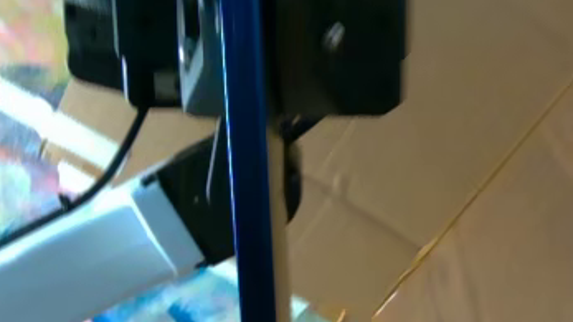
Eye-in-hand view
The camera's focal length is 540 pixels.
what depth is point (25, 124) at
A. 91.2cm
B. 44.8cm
A
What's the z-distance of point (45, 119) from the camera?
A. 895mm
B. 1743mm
A
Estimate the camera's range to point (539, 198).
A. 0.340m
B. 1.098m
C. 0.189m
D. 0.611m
D
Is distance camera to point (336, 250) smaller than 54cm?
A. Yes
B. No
B
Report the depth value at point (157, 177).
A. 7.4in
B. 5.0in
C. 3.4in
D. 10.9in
D
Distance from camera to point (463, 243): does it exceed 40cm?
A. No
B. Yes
B
